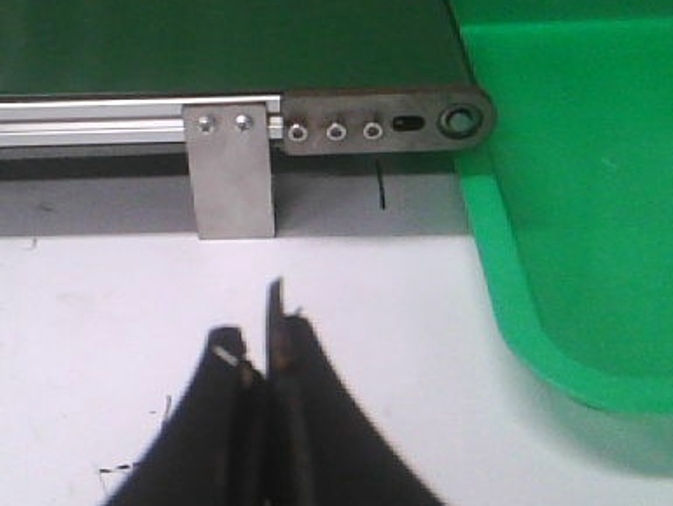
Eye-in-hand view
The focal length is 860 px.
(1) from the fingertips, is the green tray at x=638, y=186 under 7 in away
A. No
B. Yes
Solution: A
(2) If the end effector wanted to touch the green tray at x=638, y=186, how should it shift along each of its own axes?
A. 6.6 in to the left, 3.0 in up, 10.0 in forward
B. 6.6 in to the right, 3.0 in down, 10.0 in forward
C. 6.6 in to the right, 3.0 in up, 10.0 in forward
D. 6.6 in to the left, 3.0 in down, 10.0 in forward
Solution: B
